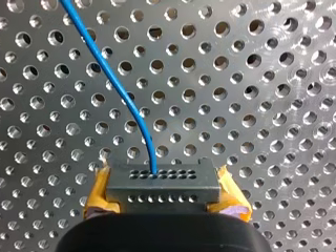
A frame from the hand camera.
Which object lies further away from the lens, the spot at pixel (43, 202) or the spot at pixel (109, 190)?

The spot at pixel (43, 202).

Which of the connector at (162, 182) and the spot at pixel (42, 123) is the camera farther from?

The spot at pixel (42, 123).

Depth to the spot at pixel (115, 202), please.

11.4 cm.

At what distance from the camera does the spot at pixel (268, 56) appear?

20.0 cm.

